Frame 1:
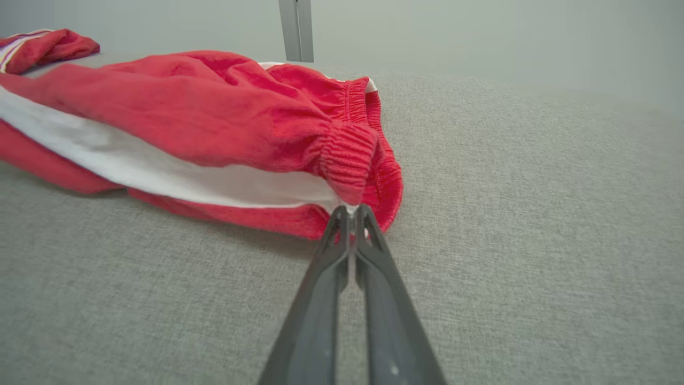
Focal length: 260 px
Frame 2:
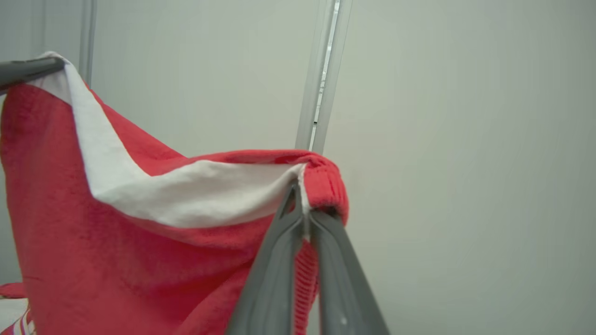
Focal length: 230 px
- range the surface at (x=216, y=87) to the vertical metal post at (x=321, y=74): 31.8 cm
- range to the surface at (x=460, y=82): 48.2 cm
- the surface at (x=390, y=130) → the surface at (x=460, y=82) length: 17.2 cm
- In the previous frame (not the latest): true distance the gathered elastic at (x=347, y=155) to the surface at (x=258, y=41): 68.8 cm
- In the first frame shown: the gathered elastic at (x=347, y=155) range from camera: 10.3 cm
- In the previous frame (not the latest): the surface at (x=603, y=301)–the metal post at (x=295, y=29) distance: 69.7 cm
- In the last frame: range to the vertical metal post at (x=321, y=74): 58.3 cm
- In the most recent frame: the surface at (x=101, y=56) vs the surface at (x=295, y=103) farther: the surface at (x=101, y=56)
